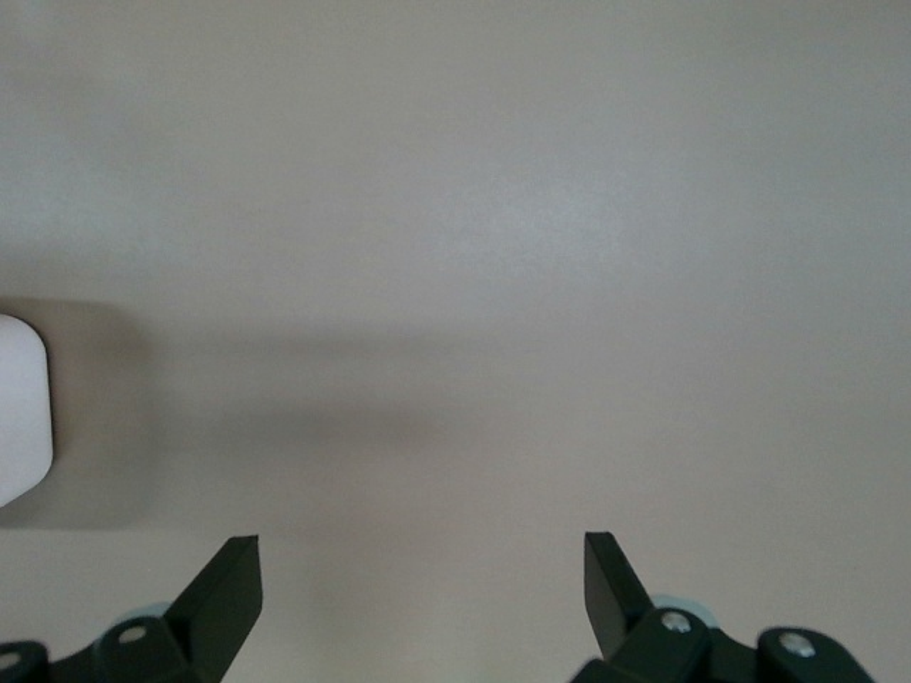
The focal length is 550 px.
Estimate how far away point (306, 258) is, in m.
0.58
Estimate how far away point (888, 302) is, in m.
0.58
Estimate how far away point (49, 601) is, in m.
0.63
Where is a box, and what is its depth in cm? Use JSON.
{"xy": [22, 406], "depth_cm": 54.1}
